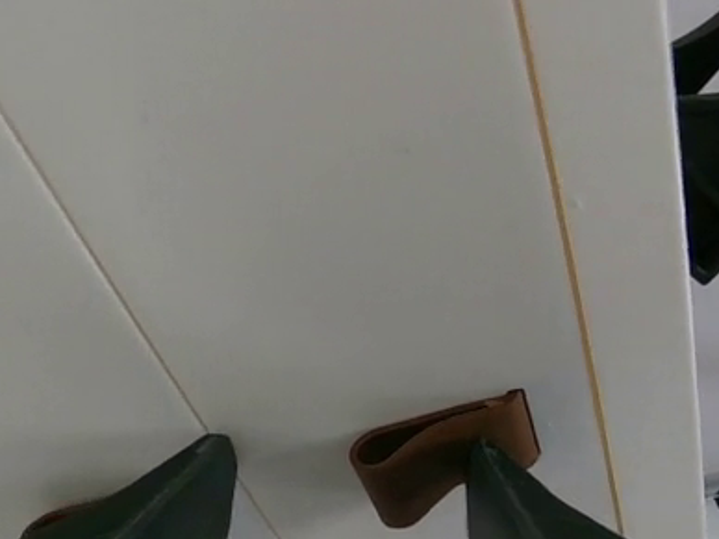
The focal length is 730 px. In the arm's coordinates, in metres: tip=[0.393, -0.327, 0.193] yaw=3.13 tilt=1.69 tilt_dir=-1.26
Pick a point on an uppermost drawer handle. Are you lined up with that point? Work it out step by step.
Uppermost drawer handle: at (441, 454)
Where the gripper would land, going straight down: (341, 454)
Gap right in the image ~ 0.005 m
Gap up in the image ~ -0.004 m
Image right, in the arm's axes = (cos(yaw), sin(yaw)) = (cos(3.13), sin(3.13)) = (-1.000, 0.012)
Image up, in the arm's axes = (-sin(yaw), cos(yaw)) = (-0.012, -1.000)
Move = gap right * image right + gap up * image up = 0.005 * (-1.000, 0.012) + (-0.004) * (-0.012, -1.000) = (-0.005, 0.004) m
New position = tip + move = (0.393, -0.327) + (-0.005, 0.004) = (0.388, -0.323) m
Distance to move = sqrt((-0.005)**2 + 0.004**2) = 0.006 m
Lined up (within 0.02 m)? 0.006 < 0.02, so yes
